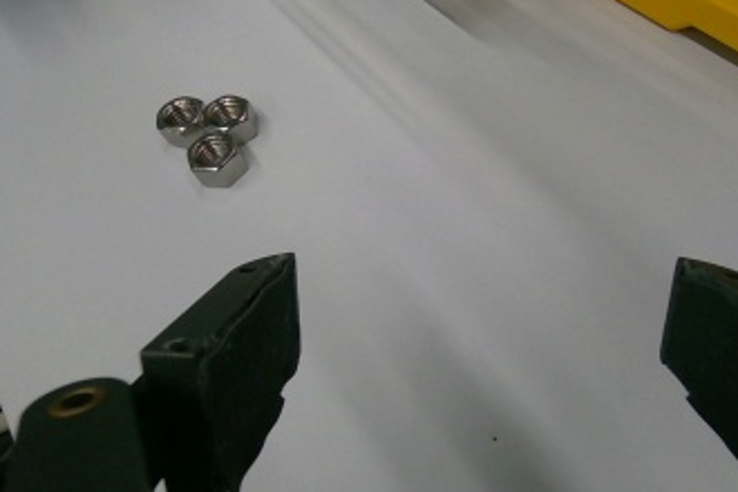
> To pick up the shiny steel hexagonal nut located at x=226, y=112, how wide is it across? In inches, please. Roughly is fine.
Maybe 1 inch.
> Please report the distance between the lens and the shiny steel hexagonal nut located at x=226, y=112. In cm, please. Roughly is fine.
Around 22 centimeters.
